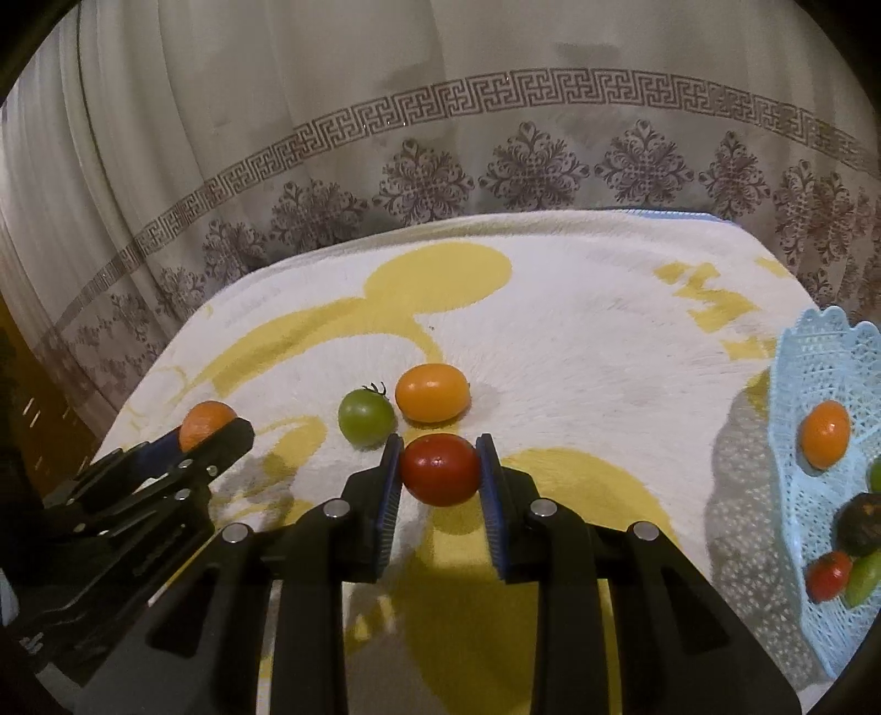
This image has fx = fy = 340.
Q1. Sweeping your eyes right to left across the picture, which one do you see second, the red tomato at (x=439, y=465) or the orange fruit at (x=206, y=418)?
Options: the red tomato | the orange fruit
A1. the orange fruit

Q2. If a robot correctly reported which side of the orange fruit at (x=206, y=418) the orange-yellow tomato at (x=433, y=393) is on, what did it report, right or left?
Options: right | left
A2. right

